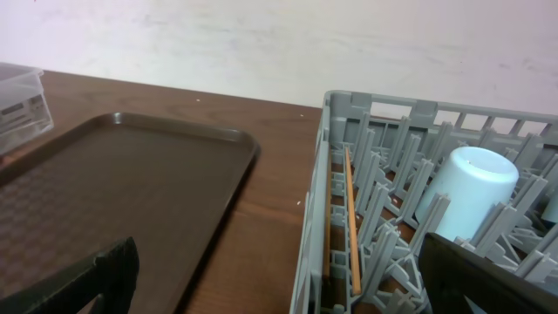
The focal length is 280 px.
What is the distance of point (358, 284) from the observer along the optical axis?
25.0 centimetres

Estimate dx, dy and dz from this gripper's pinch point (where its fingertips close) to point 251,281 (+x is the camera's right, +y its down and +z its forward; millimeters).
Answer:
(-23, 84, 173)

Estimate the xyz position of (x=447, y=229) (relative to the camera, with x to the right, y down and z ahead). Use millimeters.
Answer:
(172, 74, 282)

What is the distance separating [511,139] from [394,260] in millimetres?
268

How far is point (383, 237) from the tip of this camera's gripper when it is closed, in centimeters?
14.7

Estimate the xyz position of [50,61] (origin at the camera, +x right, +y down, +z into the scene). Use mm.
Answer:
(-567, -236, 701)

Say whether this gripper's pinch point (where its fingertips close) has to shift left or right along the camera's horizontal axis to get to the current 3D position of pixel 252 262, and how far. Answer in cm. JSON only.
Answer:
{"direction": "left", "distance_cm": 2.4}

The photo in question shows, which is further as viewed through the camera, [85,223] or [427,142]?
[427,142]

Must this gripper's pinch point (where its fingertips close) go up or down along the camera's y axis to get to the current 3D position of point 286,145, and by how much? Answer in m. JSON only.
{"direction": "up", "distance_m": 0.053}

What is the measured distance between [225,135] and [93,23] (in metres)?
0.435

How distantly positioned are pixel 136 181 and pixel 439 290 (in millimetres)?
378

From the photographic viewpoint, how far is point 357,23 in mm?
516

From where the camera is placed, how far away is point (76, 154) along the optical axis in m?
0.418

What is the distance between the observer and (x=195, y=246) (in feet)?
0.973

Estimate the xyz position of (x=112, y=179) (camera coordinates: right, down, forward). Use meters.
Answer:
(-0.221, 0.032, 0.378)

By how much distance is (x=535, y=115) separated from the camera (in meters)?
0.399

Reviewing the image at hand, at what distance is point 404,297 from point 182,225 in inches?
9.26

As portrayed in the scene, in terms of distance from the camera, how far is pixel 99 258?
7.7cm

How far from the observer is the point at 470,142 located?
40.3 centimetres

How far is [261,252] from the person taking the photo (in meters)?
0.297

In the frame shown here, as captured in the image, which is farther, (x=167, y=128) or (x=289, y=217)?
(x=167, y=128)

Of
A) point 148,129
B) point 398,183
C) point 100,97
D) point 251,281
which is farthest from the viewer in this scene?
point 100,97

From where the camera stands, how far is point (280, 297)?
257mm

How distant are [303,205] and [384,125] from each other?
19.4 centimetres

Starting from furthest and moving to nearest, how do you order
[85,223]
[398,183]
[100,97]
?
[100,97]
[398,183]
[85,223]

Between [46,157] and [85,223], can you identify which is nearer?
[85,223]

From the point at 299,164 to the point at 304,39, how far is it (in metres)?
0.264
